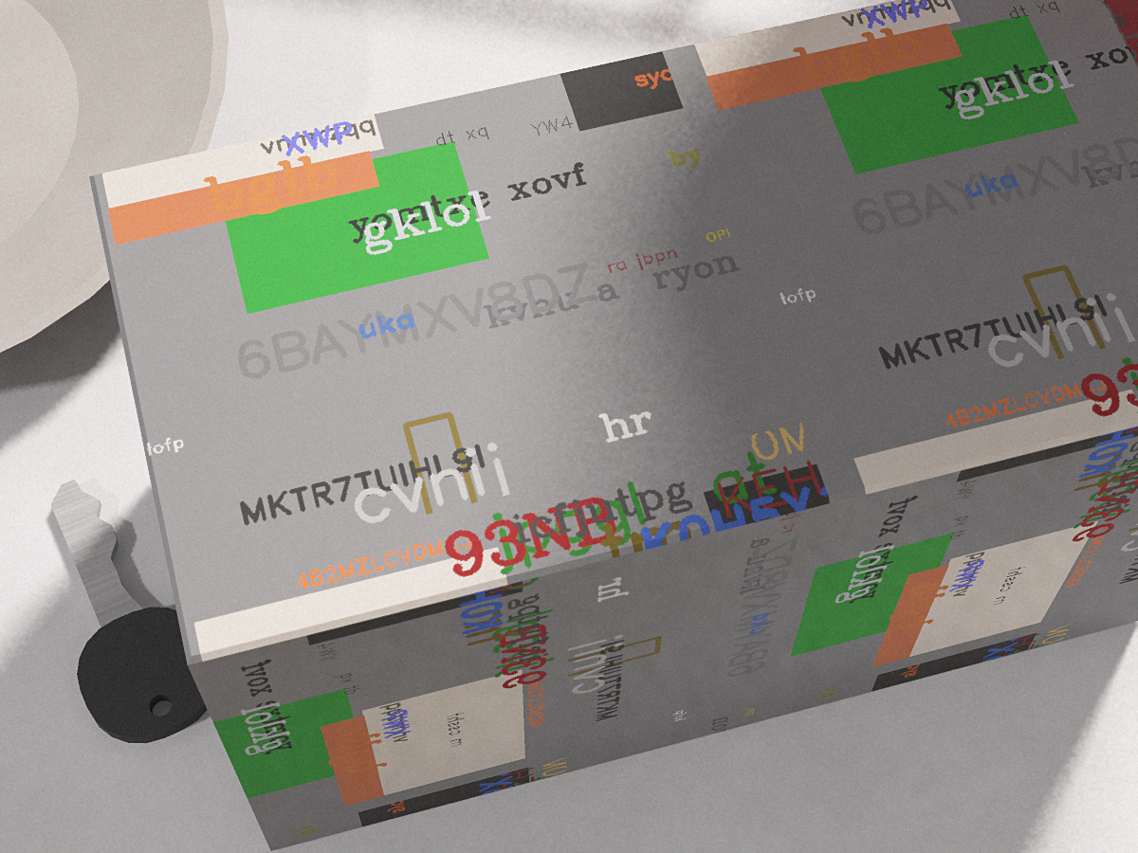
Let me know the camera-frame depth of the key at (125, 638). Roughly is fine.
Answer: The key at (125, 638) appears at a camera distance of 36 cm.
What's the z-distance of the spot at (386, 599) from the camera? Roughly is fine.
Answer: Seen from the camera, the spot at (386, 599) lies at a depth of 27 cm.
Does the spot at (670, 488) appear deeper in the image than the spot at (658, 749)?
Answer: No.
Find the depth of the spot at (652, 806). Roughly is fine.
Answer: Measured from the camera, the spot at (652, 806) is 35 cm away.
